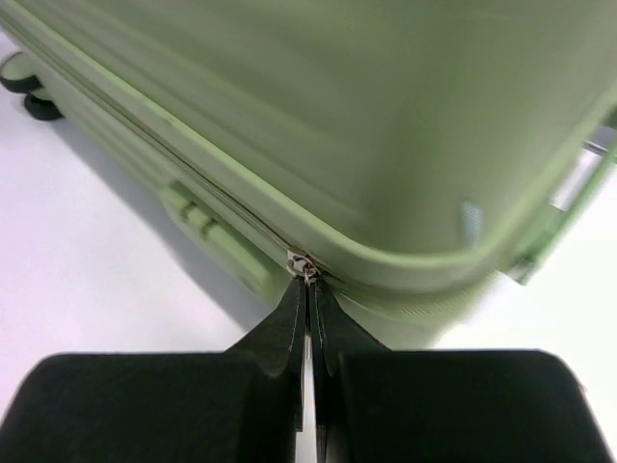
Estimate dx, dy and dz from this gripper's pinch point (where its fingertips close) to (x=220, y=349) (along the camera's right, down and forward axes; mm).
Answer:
(-59, 52, 95)

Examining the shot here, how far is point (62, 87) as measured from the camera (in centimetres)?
26.5

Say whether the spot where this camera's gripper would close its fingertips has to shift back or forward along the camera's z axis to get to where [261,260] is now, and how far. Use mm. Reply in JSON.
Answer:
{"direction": "forward", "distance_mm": 25}

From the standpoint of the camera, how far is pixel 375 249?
11.7 cm

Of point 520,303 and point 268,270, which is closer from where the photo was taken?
point 268,270

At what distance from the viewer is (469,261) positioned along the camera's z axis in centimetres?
12.3

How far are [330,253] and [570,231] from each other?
0.926ft

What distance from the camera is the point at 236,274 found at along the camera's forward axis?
0.189m

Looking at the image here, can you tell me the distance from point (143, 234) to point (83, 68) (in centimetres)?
13.5

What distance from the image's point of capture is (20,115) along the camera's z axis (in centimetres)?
39.0

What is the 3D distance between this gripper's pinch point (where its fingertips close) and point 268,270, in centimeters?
3.0

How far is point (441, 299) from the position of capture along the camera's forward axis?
0.139 metres

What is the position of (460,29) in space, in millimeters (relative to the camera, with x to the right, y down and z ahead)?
(28, -40, 73)

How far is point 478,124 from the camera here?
0.293ft

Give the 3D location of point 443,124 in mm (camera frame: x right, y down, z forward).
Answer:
(30, -26, 87)

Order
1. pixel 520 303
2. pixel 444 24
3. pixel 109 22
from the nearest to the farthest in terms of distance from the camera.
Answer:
pixel 444 24 → pixel 109 22 → pixel 520 303

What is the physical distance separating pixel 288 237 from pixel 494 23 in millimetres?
92

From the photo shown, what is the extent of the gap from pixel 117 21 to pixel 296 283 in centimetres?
12.8

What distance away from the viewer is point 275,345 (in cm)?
8.5

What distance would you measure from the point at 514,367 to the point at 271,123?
10.2 centimetres

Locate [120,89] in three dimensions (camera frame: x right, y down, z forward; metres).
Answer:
(-0.092, -0.069, 0.177)

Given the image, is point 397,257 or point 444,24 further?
point 397,257

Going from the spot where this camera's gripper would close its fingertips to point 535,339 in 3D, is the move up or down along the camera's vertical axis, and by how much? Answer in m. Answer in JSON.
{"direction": "down", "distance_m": 0.048}

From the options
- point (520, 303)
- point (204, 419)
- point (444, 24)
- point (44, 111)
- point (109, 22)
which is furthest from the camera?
point (44, 111)

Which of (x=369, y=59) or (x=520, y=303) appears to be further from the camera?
(x=520, y=303)

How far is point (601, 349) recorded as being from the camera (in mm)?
251

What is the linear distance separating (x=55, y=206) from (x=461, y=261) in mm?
331
